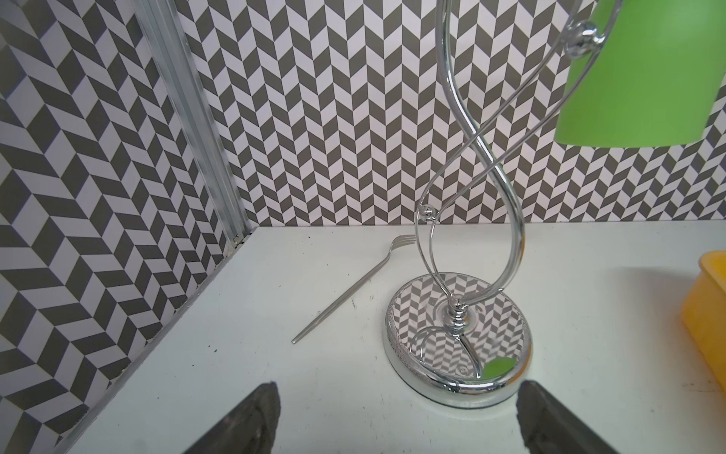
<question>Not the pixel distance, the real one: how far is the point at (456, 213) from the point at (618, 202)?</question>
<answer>29.4 cm</answer>
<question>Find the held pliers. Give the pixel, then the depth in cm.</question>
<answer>not in this picture</answer>
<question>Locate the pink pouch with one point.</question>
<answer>not in this picture</answer>
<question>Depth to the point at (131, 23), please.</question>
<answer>32.0 cm</answer>
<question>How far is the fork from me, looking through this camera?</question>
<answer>34.2 cm</answer>
